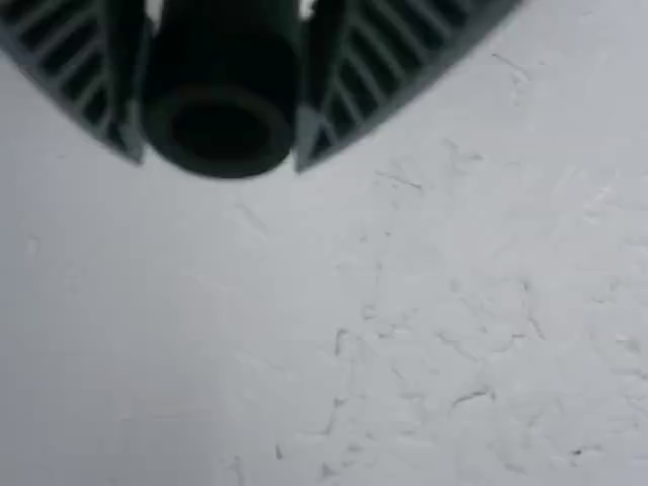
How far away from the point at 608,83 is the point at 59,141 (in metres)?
0.263

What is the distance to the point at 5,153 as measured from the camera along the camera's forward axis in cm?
24.3

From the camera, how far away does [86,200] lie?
0.240 m

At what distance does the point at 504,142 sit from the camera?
0.663 ft

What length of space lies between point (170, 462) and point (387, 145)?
0.662 feet

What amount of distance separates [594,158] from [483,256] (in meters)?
0.062

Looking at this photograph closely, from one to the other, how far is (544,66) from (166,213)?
0.622 feet

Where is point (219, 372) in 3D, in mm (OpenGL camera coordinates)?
(-60, -67, -237)

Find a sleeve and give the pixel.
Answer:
(218,128)

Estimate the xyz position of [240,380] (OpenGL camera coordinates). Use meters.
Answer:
(-0.049, -0.071, -0.236)

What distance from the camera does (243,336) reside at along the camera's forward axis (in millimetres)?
233

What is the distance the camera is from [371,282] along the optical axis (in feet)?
0.718

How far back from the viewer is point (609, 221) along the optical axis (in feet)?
0.651

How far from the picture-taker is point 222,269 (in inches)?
9.14

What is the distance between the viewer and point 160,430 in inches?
9.70
